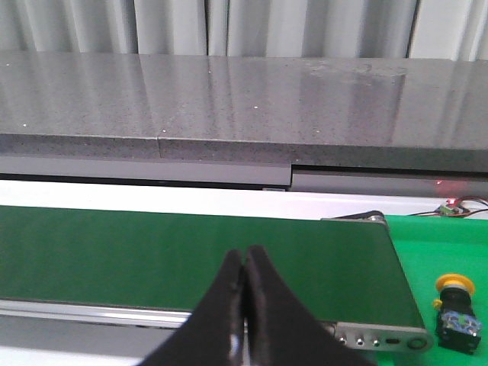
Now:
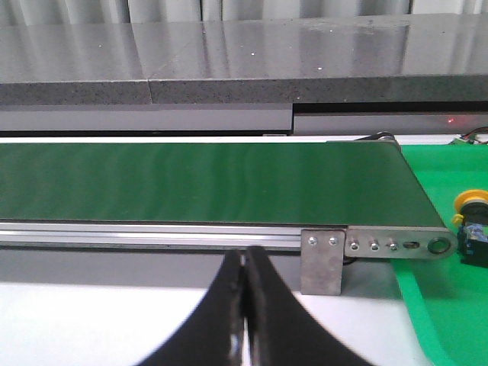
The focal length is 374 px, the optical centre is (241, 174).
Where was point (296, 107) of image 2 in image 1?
[295, 166]
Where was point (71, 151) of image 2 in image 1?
[87, 218]
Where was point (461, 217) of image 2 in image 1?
[440, 303]
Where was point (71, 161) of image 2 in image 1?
[87, 231]
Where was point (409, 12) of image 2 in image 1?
[406, 55]
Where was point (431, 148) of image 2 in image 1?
[417, 220]
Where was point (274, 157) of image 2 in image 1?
[274, 235]
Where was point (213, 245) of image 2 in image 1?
hidden
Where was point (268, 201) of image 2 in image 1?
hidden
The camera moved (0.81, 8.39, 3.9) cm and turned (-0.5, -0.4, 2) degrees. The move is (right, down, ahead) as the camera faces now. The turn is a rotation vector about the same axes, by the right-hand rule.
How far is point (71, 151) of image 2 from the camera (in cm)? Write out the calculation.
In image 1: (87, 218)
Lens distortion: small
Without the rotation = (87, 218) rotated by (0.5, 0.4, -2) degrees = (92, 220)
Disparity in y = 220 - 151 = 69 px
Pixels from centre = 220 - 174 = 46 px
Depth = (focal length * move down - pixels from centre * move ahead) / disparity = (374 * 8.39 - 46 * 3.9) / 69 = (3137.86 - 179.4) / 69 = 2958.46 / 69 = 42.9 cm
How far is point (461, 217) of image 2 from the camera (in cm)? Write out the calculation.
In image 1: (440, 303)
Lens distortion: small
Without the rotation = (440, 303) rotated by (0.5, 0.4, -2) degrees = (447, 293)
Disparity in y = 293 - 217 = 76 px
Pixels from centre = 293 - 174 = 119 px
Depth = (focal length * move down - pixels from centre * move ahead) / disparity = (374 * 8.39 - 119 * 3.9) / 76 = (3137.86 - 464.1) / 76 = 2673.76 / 76 = 35.2 cm
